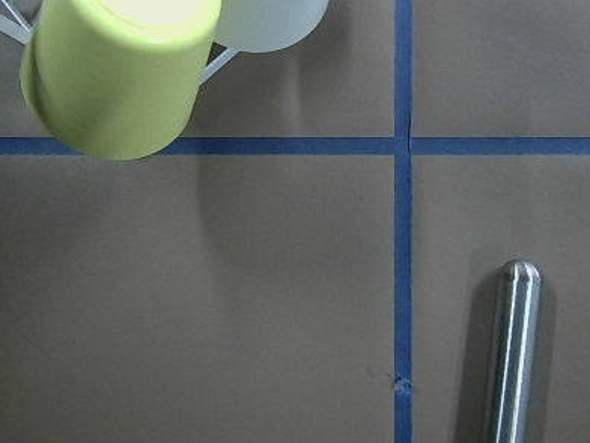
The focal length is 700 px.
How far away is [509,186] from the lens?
389 millimetres

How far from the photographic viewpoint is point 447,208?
391 millimetres

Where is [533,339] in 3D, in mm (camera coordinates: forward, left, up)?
(374, -128, -64)

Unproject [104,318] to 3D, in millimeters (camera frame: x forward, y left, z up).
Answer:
(398, 107, -55)

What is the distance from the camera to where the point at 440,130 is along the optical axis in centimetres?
39.1

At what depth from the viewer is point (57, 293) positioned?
40.0 centimetres

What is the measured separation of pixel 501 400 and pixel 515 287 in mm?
61

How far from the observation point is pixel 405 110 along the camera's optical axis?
1.287 feet

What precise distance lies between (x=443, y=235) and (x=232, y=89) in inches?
5.68

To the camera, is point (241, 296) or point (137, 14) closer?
point (137, 14)

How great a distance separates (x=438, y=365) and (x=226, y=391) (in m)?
0.120

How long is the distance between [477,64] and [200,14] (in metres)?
0.196

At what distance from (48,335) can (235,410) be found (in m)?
0.113

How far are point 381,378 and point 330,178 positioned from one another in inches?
4.57

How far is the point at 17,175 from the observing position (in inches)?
15.78

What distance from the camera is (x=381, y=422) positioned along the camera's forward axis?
0.392 meters

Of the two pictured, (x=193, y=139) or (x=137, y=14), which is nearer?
(x=137, y=14)

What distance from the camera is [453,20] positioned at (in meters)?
0.391

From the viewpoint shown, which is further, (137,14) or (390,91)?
(390,91)

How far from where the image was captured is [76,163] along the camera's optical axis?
400mm

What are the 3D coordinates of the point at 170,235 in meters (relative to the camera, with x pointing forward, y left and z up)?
(0.397, 0.070, -0.008)
